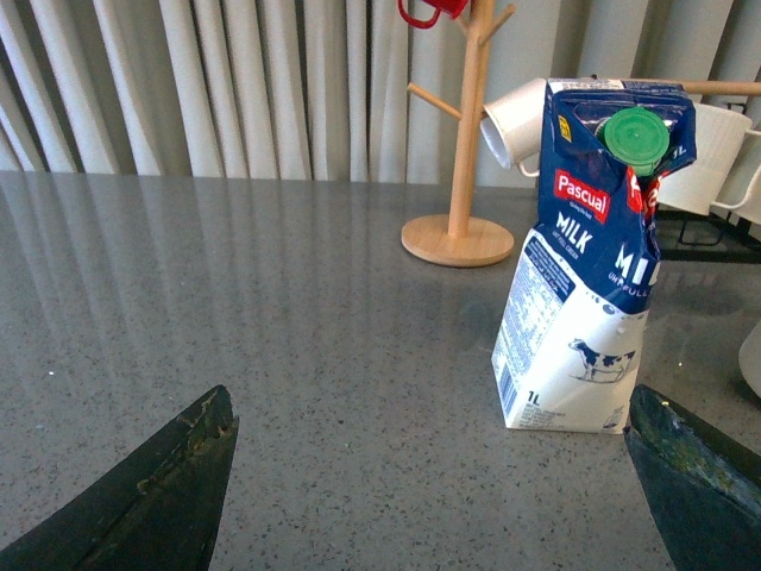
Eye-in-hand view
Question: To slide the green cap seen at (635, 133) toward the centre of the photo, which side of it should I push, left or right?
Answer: right

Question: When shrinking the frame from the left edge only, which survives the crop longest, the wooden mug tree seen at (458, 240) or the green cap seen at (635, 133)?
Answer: the green cap

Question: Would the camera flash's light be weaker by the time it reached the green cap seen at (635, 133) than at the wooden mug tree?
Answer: no

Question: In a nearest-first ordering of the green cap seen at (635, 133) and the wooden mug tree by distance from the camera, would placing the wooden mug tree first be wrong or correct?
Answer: wrong

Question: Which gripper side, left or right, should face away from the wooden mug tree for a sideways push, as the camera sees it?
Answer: left

